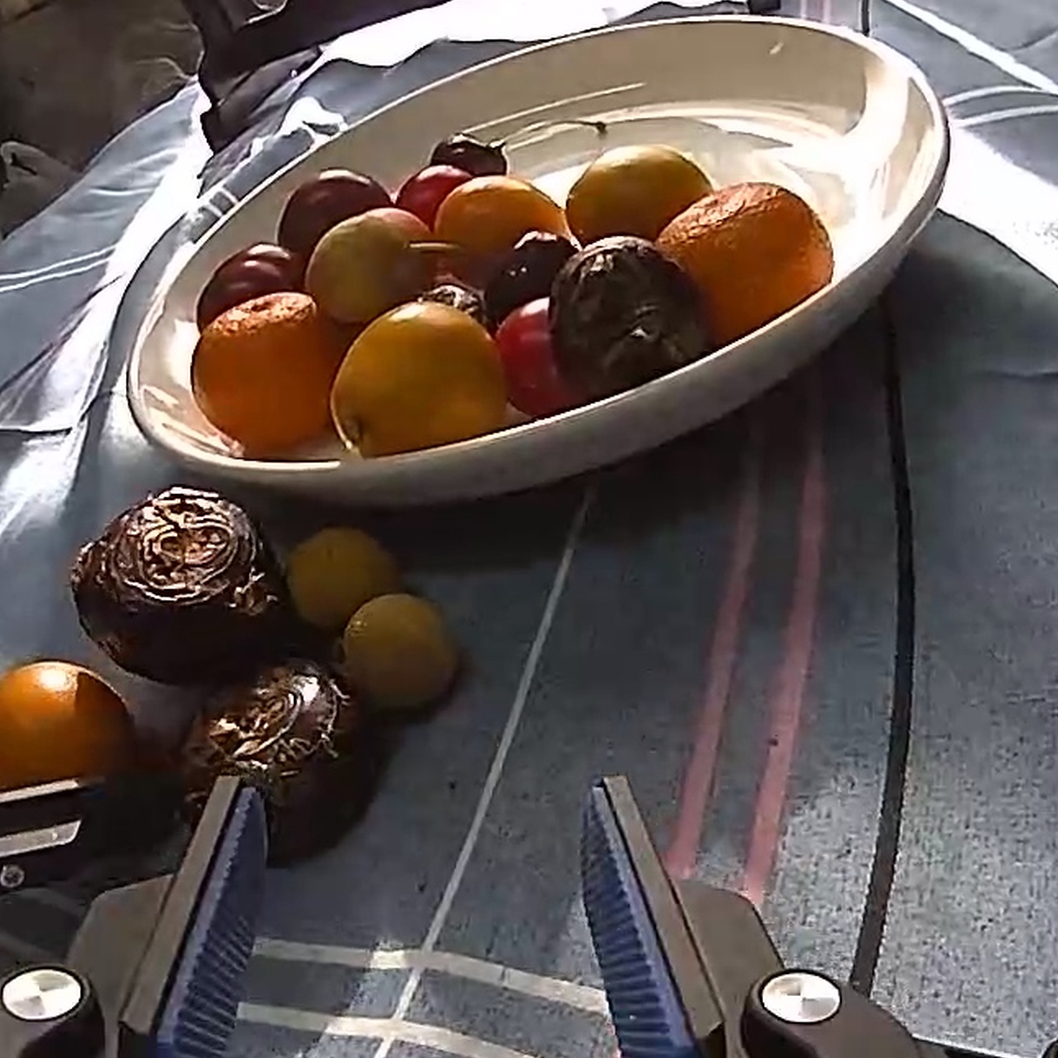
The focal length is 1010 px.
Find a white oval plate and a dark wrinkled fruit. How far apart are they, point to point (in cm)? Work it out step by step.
White oval plate: pixel (798, 104), depth: about 29.8 cm
Dark wrinkled fruit: pixel (625, 319), depth: about 19.7 cm
Gap in the image plane: about 13.2 cm
Depth gap = 29.8 - 19.7 = 10.1 cm
Distance = sqrt(gap in the image plane^2 + depth gap^2) = sqrt(13.2^2 + 10.1^2) = 16.6 cm
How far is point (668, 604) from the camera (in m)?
0.20
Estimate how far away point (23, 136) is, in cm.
158.1
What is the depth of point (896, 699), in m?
0.16
